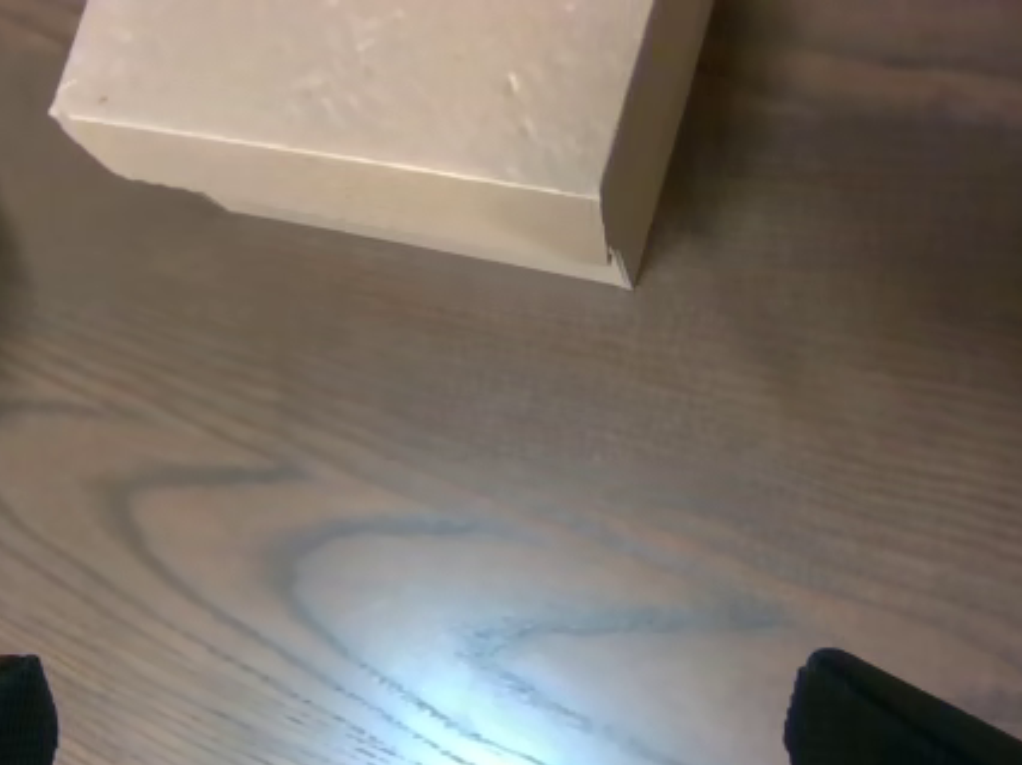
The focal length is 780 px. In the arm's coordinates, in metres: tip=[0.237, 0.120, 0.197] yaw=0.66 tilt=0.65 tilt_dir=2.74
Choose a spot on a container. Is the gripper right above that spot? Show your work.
Container: pixel (377, 109)
Where the gripper would land: (614, 591)
Gap right in the image ≈ -0.051 m
Gap up in the image ≈ 0.143 m
Image right, in the arm's axes = (cos(yaw), sin(yaw)) = (cos(0.66), sin(0.66)) = (0.790, 0.613)
Image up, in the arm's axes = (-sin(yaw), cos(yaw)) = (-0.613, 0.790)
Move = gap right × image right + gap up × image up = -0.051 × (0.790, 0.613) + 0.143 × (-0.613, 0.790) = (-0.128, 0.082) m
Goal = tip + move = (0.237, 0.120) + (-0.128, 0.082) = (0.109, 0.202) m
Distance to move = √((-0.128)² + 0.082²) = 0.152 m
Lined up (within 0.02 m)? 0.152 ≥ 0.02, so no
